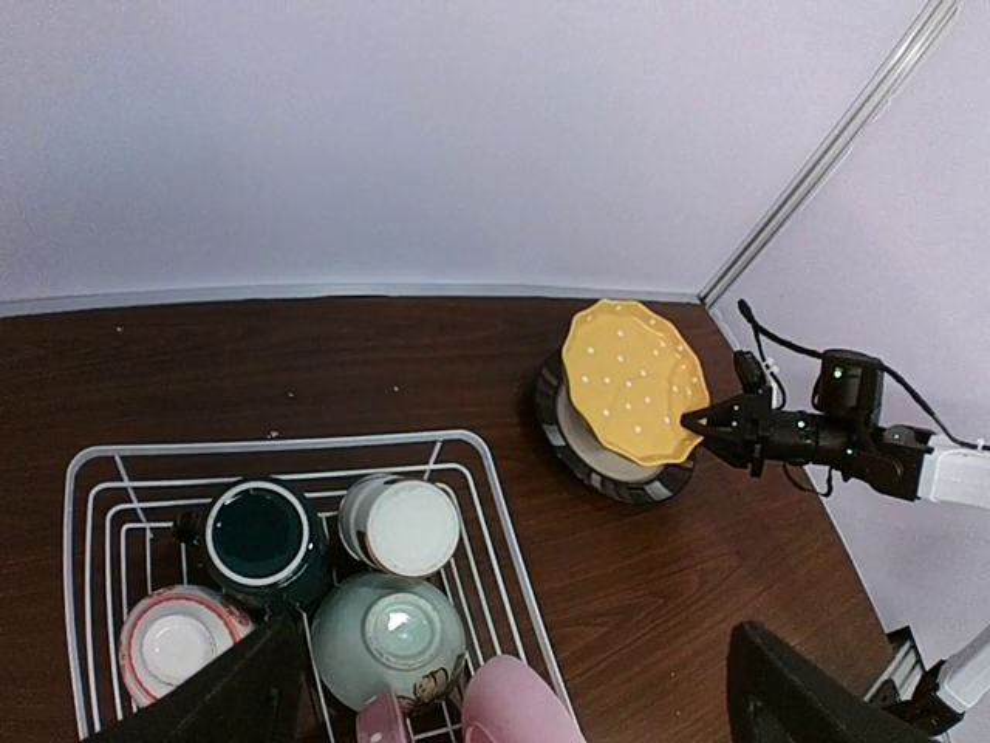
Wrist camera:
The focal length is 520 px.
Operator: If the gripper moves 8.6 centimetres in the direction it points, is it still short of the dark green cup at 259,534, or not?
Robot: yes
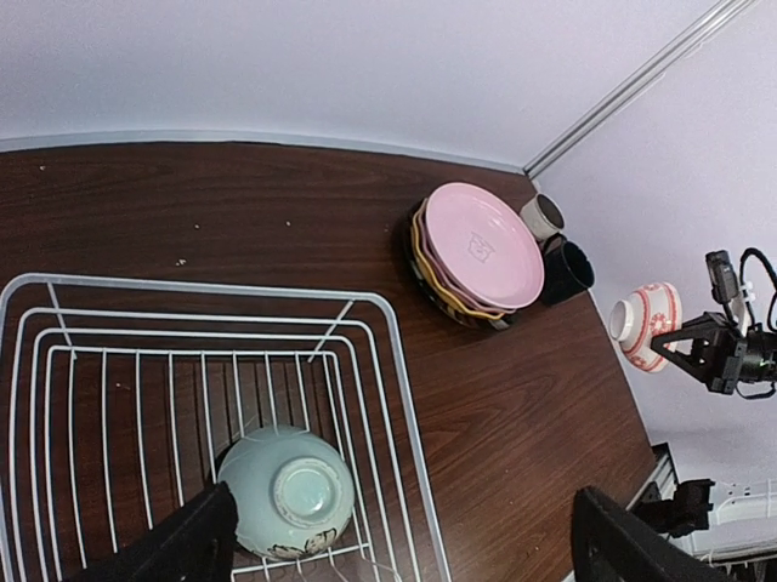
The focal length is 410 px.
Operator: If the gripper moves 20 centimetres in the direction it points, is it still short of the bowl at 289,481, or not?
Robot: no
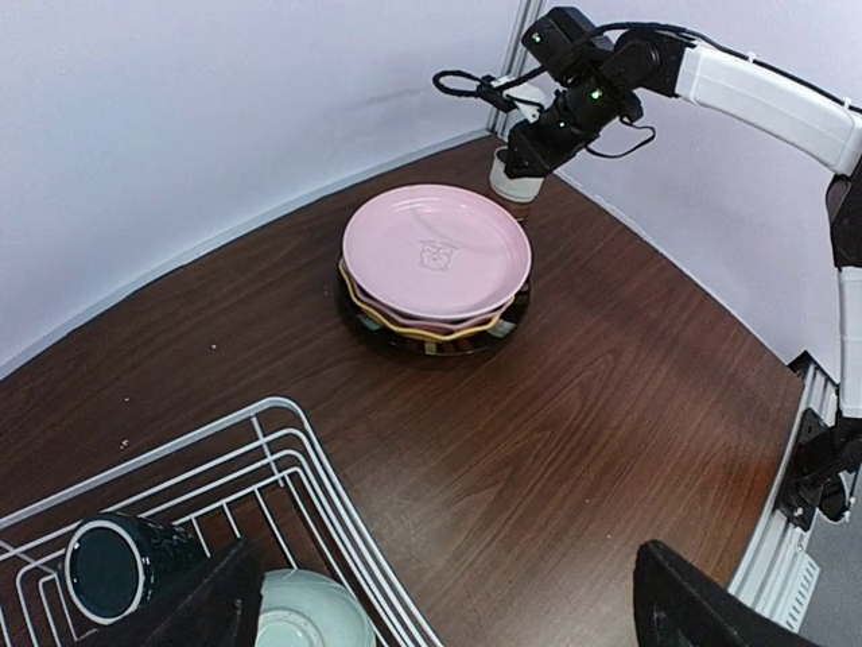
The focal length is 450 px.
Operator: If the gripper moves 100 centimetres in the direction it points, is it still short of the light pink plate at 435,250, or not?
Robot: no
